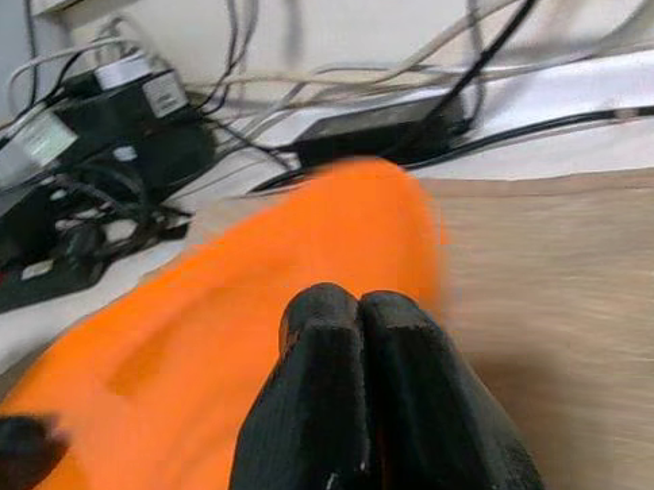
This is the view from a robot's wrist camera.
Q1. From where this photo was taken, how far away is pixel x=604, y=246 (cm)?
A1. 23.3 centimeters.

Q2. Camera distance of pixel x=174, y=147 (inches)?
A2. 21.3 inches.

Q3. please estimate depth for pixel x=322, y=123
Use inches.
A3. 18.8 inches.

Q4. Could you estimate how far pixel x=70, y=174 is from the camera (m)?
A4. 0.474 meters.

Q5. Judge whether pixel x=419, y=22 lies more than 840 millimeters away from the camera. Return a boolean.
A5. False

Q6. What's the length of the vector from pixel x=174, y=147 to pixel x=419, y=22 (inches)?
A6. 10.4 inches.

